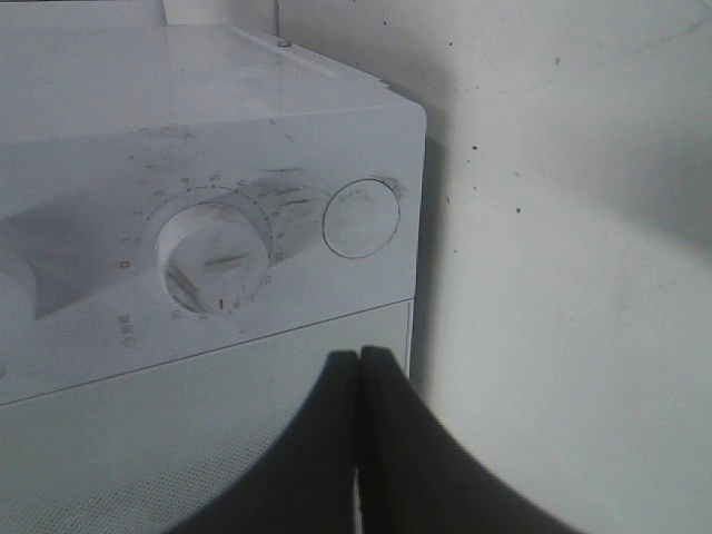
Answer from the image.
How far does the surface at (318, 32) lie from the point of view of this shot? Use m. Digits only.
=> 0.359
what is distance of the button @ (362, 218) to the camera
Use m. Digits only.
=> 0.231
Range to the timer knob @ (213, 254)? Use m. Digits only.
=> 0.192
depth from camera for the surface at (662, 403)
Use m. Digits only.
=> 0.158
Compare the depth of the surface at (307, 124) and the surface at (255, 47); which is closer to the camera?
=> surface at (307, 124)
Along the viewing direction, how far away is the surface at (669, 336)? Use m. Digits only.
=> 0.153
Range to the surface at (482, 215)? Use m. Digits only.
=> 0.226
